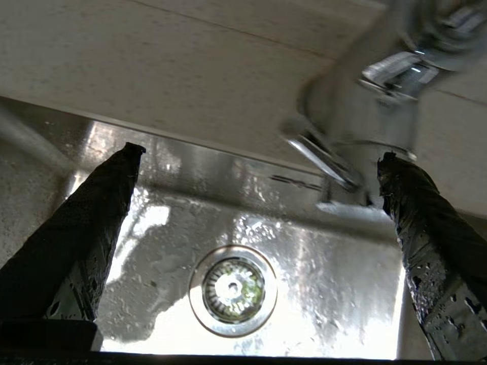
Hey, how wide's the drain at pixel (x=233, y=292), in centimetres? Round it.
12 cm
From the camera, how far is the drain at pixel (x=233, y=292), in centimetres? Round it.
45 cm
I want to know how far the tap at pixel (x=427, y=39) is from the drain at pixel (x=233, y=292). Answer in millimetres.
376 mm
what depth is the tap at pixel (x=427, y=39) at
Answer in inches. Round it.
6 in
